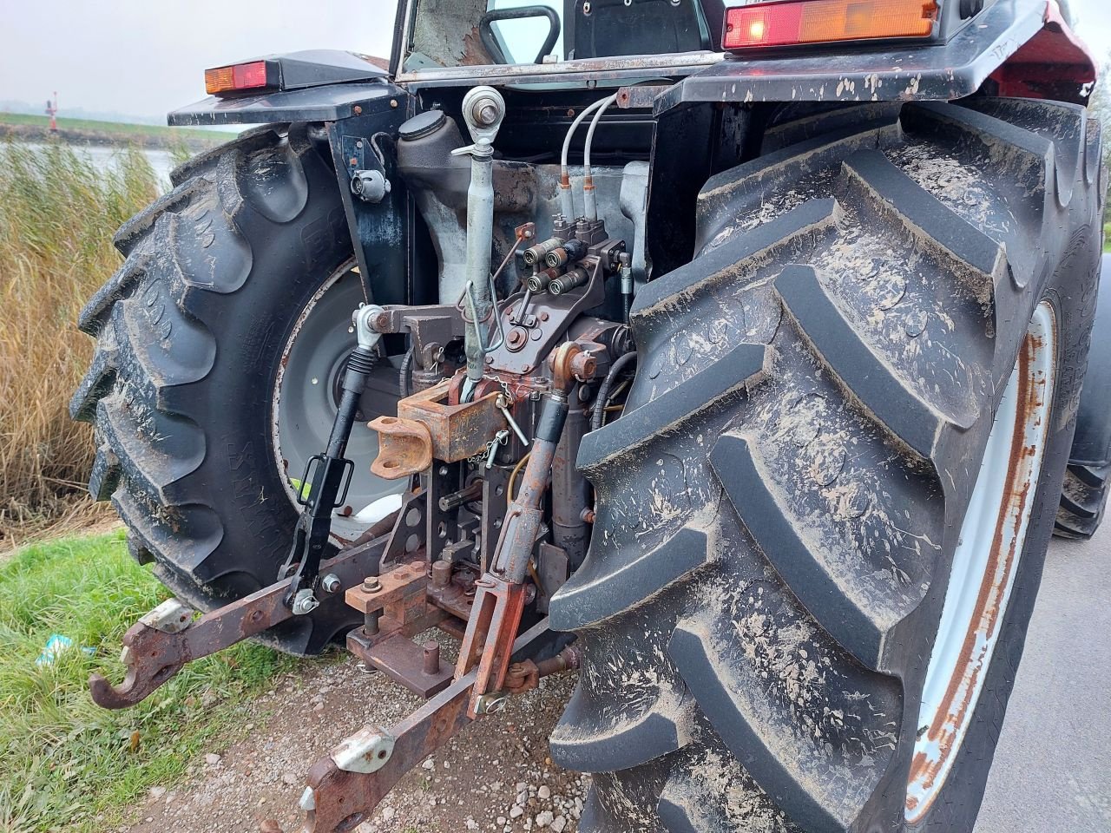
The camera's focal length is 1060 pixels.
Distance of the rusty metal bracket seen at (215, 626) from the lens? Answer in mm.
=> 2282 mm
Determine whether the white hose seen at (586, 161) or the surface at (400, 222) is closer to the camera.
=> the white hose seen at (586, 161)
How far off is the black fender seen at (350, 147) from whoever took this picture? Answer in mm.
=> 2355 mm
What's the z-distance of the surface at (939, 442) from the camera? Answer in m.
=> 1.462 m
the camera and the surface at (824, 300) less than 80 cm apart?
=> nope
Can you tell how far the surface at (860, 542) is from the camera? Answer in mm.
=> 1487 mm
